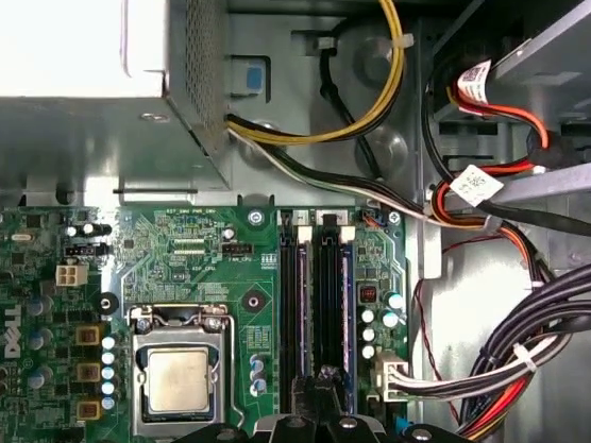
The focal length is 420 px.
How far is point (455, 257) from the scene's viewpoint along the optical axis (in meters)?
0.241

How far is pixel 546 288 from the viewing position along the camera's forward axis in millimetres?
173

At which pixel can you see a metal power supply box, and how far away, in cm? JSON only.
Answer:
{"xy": [65, 63], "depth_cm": 7.6}

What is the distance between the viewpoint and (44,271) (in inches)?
8.23

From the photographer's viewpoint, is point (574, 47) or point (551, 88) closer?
point (574, 47)

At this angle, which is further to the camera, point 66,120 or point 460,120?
point 460,120

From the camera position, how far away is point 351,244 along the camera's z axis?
0.200 metres

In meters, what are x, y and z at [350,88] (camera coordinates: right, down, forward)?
(0.030, -0.074, 0.237)

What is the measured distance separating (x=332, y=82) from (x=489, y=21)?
86 mm

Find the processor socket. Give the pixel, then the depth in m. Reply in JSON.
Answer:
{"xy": [178, 377], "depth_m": 0.206}

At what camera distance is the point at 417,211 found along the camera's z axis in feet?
0.698

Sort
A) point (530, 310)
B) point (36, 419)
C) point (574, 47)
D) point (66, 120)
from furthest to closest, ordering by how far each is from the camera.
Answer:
point (36, 419), point (530, 310), point (574, 47), point (66, 120)

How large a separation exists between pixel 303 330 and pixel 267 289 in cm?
2.8

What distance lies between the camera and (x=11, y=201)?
0.215 m

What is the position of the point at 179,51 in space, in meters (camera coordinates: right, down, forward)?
(-0.024, -0.036, 0.088)

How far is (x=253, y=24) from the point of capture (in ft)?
0.768

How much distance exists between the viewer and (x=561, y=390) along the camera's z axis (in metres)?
0.247

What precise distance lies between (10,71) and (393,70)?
0.133 meters

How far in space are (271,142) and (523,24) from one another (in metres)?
0.110
